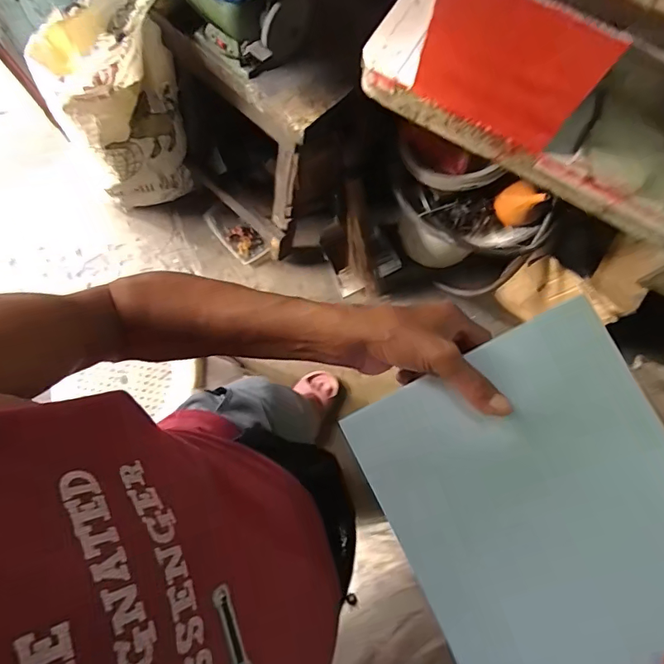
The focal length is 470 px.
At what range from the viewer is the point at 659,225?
694 mm

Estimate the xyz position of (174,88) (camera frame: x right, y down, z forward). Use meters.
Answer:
(-0.408, -0.627, 1.154)

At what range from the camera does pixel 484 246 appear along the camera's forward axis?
116.0 cm

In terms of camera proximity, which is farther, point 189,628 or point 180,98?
point 180,98

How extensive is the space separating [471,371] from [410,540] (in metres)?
0.128

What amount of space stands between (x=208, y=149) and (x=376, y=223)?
58.5 centimetres

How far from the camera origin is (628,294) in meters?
1.209

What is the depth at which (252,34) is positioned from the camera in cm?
84.4

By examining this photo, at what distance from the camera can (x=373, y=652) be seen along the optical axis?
3.124ft

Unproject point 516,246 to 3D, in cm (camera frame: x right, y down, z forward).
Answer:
(46.1, -21.9, 117.9)

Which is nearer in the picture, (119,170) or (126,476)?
(126,476)

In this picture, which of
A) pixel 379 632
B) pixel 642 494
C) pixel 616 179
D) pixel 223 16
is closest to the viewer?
pixel 642 494

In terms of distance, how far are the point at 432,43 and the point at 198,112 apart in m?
0.795

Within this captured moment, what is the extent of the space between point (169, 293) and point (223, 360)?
3.316ft

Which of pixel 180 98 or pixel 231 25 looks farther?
pixel 180 98

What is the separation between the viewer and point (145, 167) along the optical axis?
4.297ft

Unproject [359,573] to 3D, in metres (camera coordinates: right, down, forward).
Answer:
(0.070, 0.633, 1.296)

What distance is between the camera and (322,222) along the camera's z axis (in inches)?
61.78

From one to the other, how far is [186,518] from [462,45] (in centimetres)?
67.2

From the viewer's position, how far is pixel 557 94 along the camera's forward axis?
0.588 m

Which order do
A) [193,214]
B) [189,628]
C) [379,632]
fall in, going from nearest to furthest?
[189,628] < [379,632] < [193,214]

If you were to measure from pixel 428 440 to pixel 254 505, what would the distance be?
14.2cm

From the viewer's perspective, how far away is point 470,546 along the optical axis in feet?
1.171
